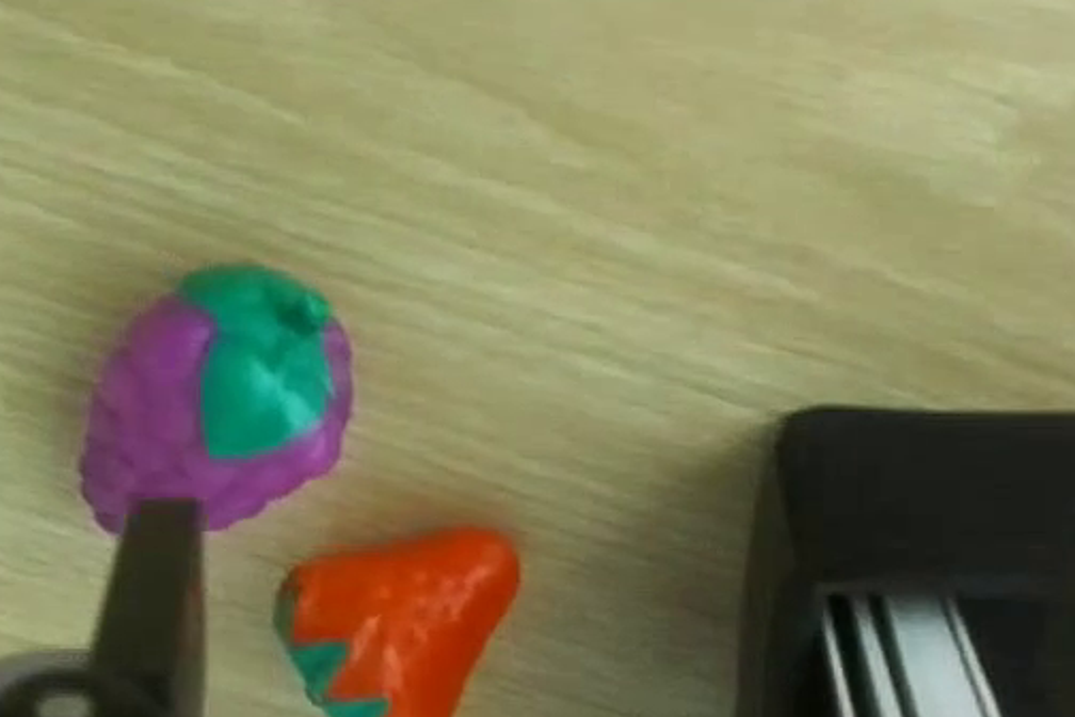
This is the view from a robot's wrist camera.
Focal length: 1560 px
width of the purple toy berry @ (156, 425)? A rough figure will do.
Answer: 5 centimetres
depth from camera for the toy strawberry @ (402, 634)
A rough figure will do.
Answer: 31 centimetres
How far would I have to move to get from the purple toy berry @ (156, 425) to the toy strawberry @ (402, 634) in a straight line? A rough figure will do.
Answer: 6 centimetres
